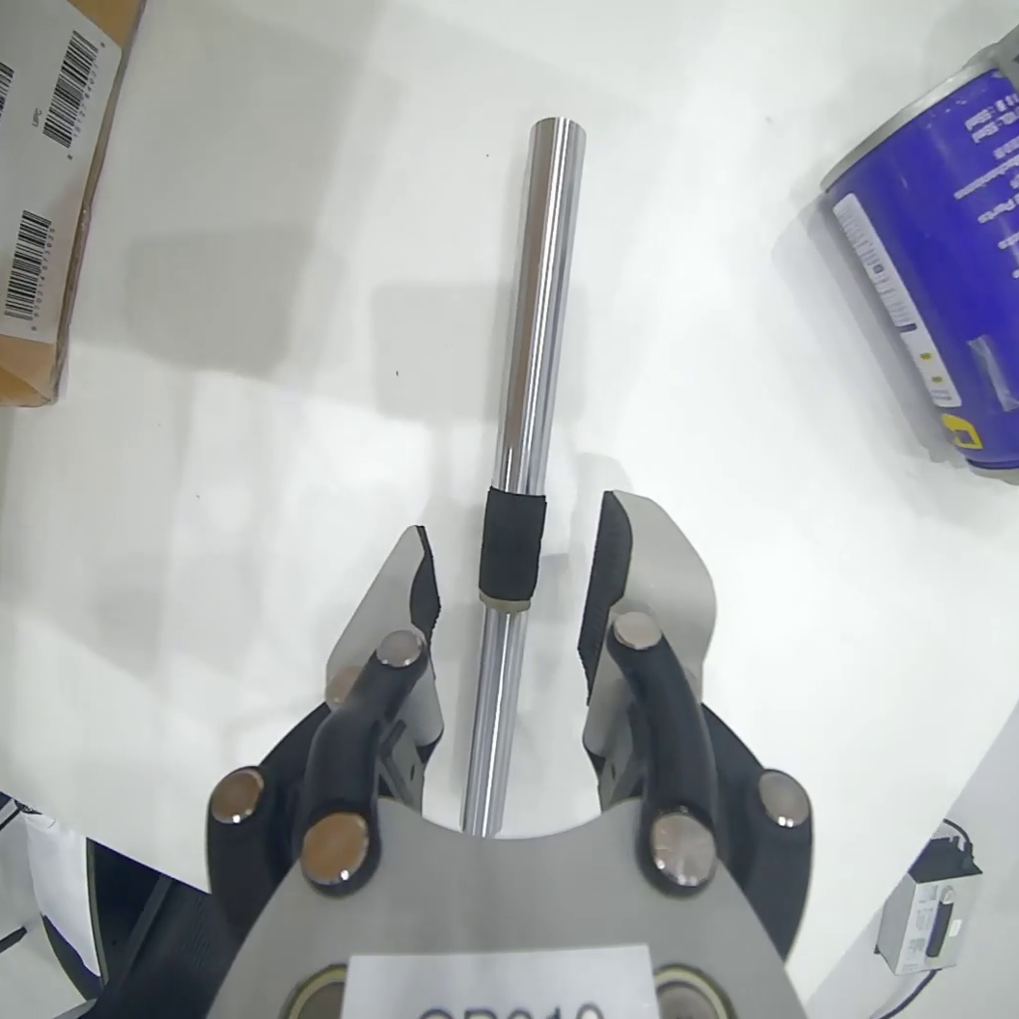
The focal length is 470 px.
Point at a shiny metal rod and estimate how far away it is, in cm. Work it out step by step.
Pixel: (536, 318)
Edge pixels: (493, 473), (545, 479)
Apparent size = √((545 - 493)² + (479 - 473)²) = 52 px
Physical size ≈ 1.6 cm
Depth = focal length · physical size / apparent size = 470 · 1.6 / 52 = 14.5 cm
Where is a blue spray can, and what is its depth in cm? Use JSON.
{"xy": [989, 289], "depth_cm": 9.8}
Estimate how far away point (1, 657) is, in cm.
18.2
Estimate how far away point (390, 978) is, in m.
0.05
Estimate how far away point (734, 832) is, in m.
0.06
